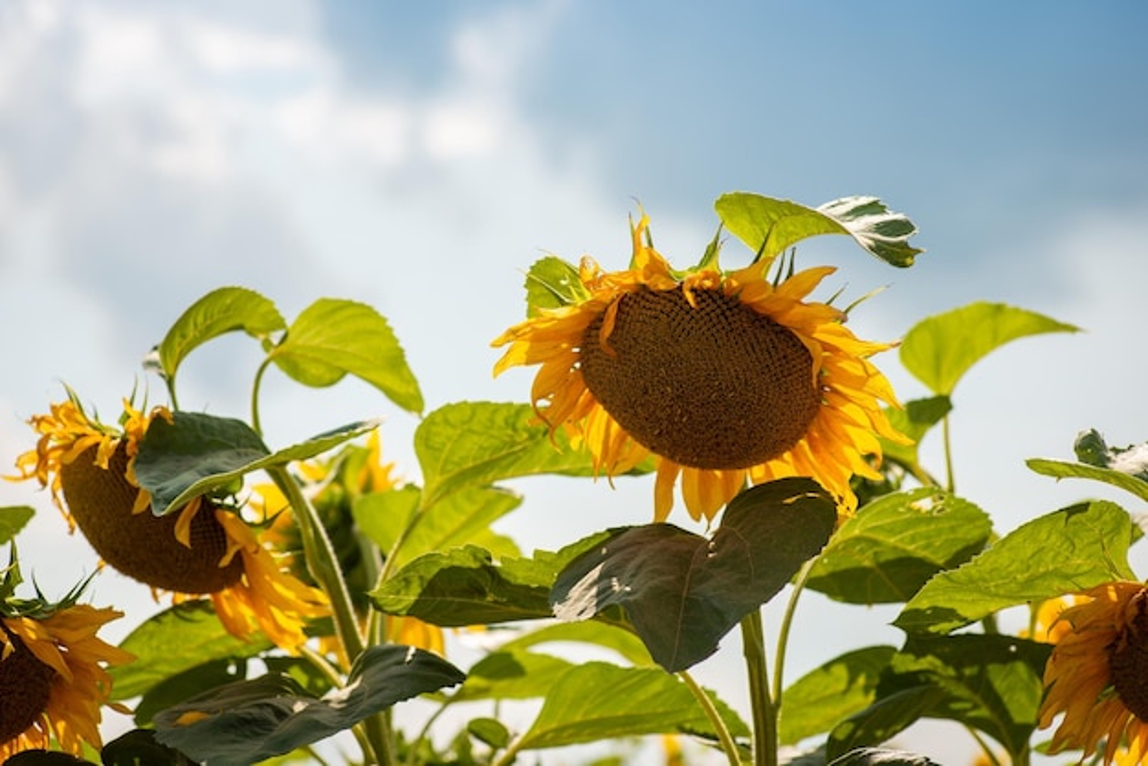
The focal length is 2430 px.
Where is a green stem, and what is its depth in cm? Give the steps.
Pixel: (949, 457)
Endpoints: (945, 416), (952, 493)
Size in the image = sqrt((952 - 945)^2 + (493 - 416)^2) = 77 px
Real size ≈ 6.3 cm
Depth = focal length * real size / size in the image = 2430 * 6.3 / 77 = 198.8 cm
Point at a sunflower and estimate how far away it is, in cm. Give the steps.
Pixel: (706, 378)
Endpoints: (497, 338), (901, 437)
Size in the image = sqrt((901 - 497)^2 + (437 - 338)^2) = 416 px
Real size ≈ 26.3 cm
Depth = focal length * real size / size in the image = 2430 * 26.3 / 416 = 153.6 cm
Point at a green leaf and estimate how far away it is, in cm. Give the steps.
Pixel: (701, 570)
Endpoints: (562, 618), (833, 515)
Size in the image = sqrt((833 - 562)^2 + (618 - 515)^2) = 290 px
Real size ≈ 17.6 cm
Depth = focal length * real size / size in the image = 2430 * 17.6 / 290 = 147.5 cm
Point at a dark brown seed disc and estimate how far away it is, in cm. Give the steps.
Pixel: (701, 378)
Endpoints: (582, 339), (815, 415)
Size in the image = sqrt((815 - 582)^2 + (415 - 339)^2) = 245 px
Real size ≈ 15.4 cm
Depth = focal length * real size / size in the image = 2430 * 15.4 / 245 = 152.7 cm
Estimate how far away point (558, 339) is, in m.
1.58
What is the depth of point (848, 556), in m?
1.75
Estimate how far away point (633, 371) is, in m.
1.52
